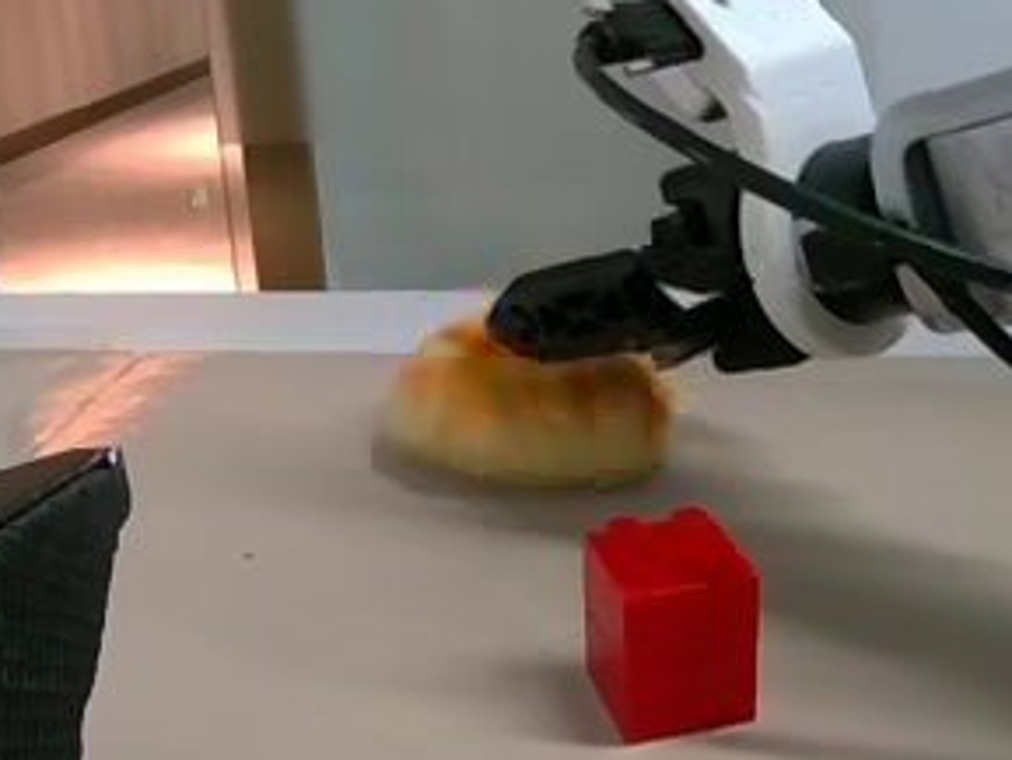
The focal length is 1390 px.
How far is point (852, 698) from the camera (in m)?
0.31
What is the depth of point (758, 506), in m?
0.40
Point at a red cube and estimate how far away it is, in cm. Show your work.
Pixel: (674, 621)
Endpoints: (667, 516), (677, 737)
Size in the image = √((677 - 667)² + (737 - 516)²) = 221 px
Actual size ≈ 4.8 cm
Distance from the camera = focal length · actual size / size in the image = 1390 · 4.8 / 221 = 30.2 cm
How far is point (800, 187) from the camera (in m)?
0.32
